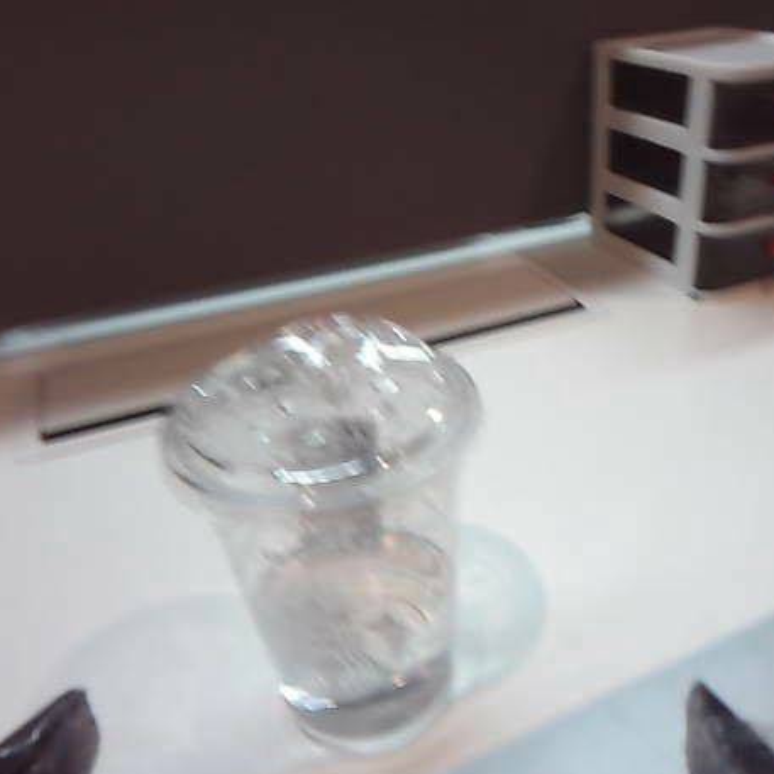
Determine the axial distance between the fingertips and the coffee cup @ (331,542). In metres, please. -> About 0.101 m
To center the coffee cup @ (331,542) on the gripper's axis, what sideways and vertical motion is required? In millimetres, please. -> Left: 27 mm and down: 54 mm
